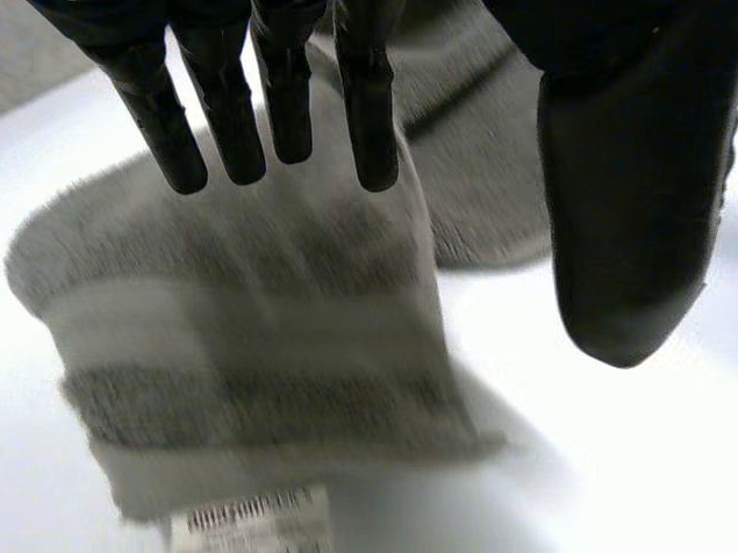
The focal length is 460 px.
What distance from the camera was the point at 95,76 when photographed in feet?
2.11

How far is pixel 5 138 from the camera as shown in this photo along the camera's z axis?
1.849 feet

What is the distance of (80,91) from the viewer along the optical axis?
2.020ft

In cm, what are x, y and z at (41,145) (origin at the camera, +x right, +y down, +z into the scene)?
(-36.9, -14.7, 51.0)

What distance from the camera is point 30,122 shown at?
22.82 inches

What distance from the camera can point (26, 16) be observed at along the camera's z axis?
2.001ft

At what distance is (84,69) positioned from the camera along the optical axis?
67.0 cm

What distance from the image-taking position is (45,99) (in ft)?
2.09

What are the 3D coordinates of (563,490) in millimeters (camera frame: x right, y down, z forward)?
(82, 91, 191)

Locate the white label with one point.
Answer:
[248,521]

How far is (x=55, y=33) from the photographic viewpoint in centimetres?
63.5
